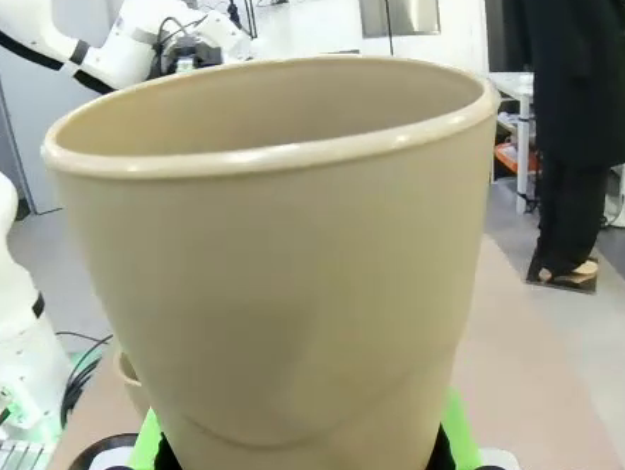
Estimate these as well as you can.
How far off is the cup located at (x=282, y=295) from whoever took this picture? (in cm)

6.2

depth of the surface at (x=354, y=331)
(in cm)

6.8

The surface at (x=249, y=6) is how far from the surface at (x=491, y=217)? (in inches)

88.5

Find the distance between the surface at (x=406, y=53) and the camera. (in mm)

3594

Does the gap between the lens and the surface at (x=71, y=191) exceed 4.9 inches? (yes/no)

No.

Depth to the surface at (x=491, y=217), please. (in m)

2.754

